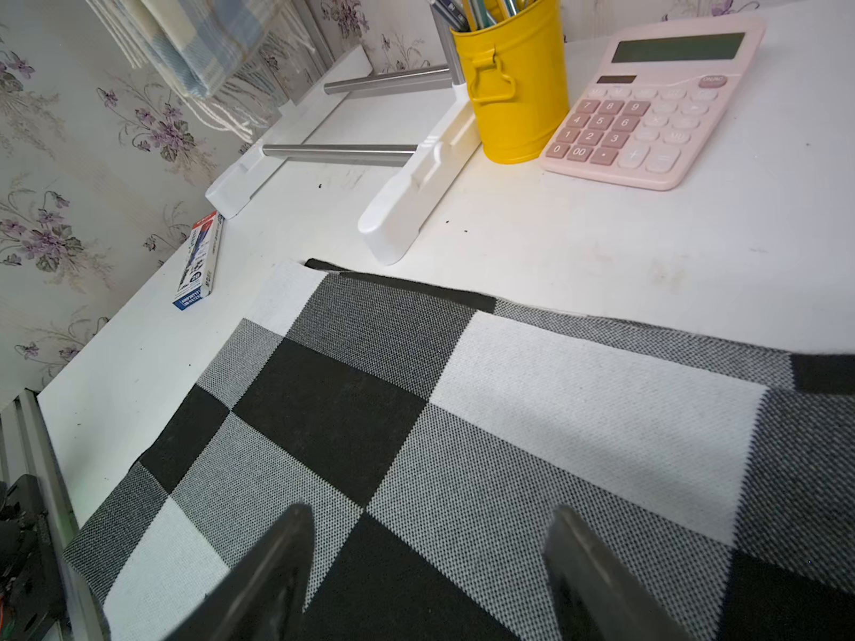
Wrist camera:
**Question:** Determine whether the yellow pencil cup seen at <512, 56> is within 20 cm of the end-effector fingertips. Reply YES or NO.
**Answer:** NO

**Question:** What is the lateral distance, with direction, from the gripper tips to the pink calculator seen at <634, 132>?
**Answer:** 17.2 cm right

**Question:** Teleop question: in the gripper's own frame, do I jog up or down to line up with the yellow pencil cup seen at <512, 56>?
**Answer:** up

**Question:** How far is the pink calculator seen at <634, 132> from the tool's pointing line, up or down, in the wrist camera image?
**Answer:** 8.4 cm up

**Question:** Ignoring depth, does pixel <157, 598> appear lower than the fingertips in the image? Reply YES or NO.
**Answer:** YES

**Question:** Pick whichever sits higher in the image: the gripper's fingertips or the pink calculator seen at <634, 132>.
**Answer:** the pink calculator seen at <634, 132>

